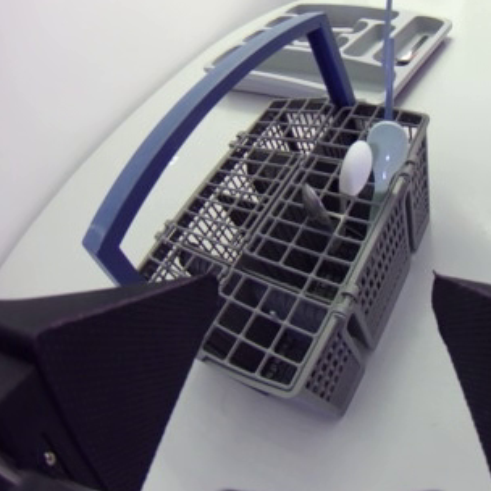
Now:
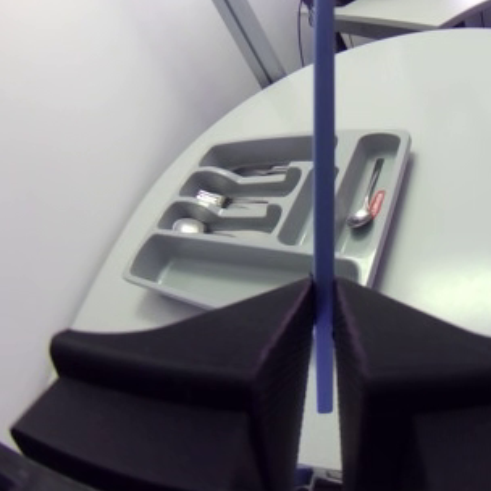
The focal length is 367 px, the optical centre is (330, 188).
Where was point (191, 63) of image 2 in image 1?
out of view
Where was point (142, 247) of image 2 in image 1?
[225, 53]
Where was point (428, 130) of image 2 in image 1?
[466, 29]
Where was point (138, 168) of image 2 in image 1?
[221, 16]
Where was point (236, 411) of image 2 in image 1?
on the gripper
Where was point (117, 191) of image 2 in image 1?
[200, 27]
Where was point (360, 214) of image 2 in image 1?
[404, 58]
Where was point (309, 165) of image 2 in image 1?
[374, 21]
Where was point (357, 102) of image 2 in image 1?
[418, 5]
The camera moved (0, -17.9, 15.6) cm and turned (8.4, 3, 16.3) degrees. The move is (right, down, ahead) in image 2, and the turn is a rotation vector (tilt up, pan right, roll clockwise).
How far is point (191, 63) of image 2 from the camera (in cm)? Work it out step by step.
Match in image 1: out of view, so can't triangulate
Depth ≈ 93.4 cm
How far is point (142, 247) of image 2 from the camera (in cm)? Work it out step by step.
Match in image 1: (225, 53)
Lens distortion: too large to triangulate
Depth ≈ 48.9 cm
